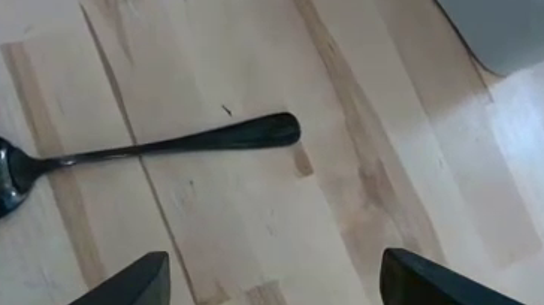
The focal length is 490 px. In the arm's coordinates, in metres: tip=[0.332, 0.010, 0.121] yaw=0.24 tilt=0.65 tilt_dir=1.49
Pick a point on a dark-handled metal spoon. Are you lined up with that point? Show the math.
Dark-handled metal spoon: pixel (50, 166)
Where the gripper would land if it went straight down: (197, 298)
Gap right in the image ≈ -0.072 m
Gap up in the image ≈ 0.059 m
Image right, in the arm's axes = (cos(yaw), sin(yaw)) = (cos(0.24), sin(0.24)) = (0.971, 0.238)
Image up, in the arm's axes = (-sin(yaw), cos(yaw)) = (-0.238, 0.971)
Move = gap right × image right + gap up × image up = -0.072 × (0.971, 0.238) + 0.059 × (-0.238, 0.971) = (-0.084, 0.040) m
New position = tip + move = (0.332, 0.010) + (-0.084, 0.040) = (0.248, 0.050) m
Distance to move = √((-0.084)² + 0.040²) = 0.093 m
Lined up (within 0.02 m)? 0.093 ≥ 0.02, so no
